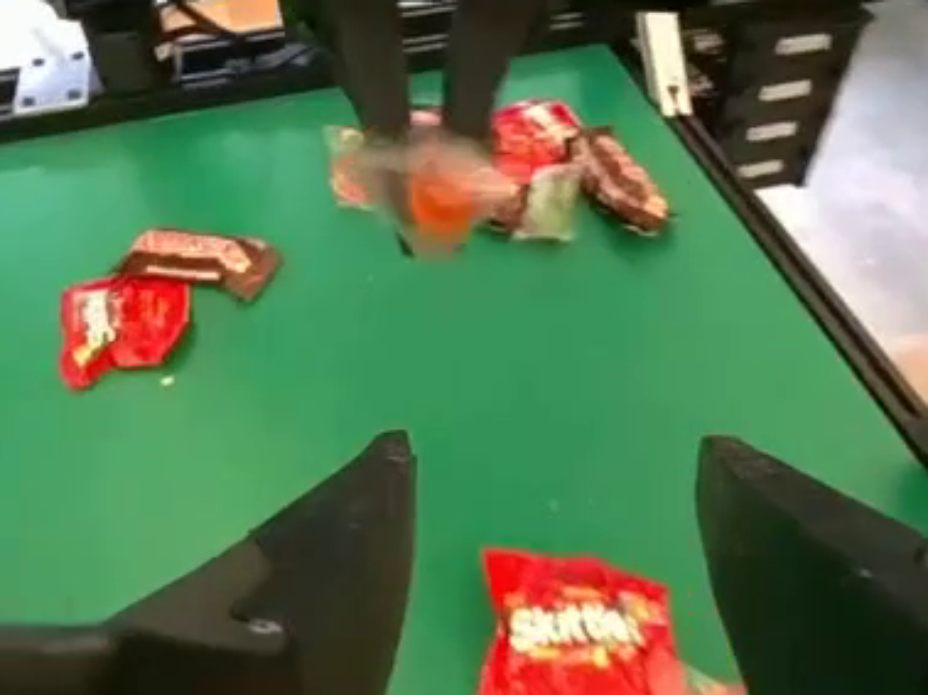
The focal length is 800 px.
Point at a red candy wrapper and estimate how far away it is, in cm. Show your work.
Location: (580, 612)
Endpoints: (494, 638), (673, 649)
Size in pixels = sqrt((673 - 494)^2 + (649 - 638)^2) = 179 px
True size ≈ 7.0 cm
Distance from the camera = focal length * true size / size in pixels = 800 * 7.0 / 179 = 31.3 cm
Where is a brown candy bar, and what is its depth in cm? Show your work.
Location: (232, 261)
Endpoints: (134, 243), (273, 274)
Size in pixels = sqrt((273 - 134)^2 + (274 - 243)^2) = 142 px
True size ≈ 8.1 cm
Distance from the camera = focal length * true size / size in pixels = 800 * 8.1 / 142 = 45.6 cm
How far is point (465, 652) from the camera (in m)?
0.320
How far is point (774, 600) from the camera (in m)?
0.081
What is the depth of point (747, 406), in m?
0.395
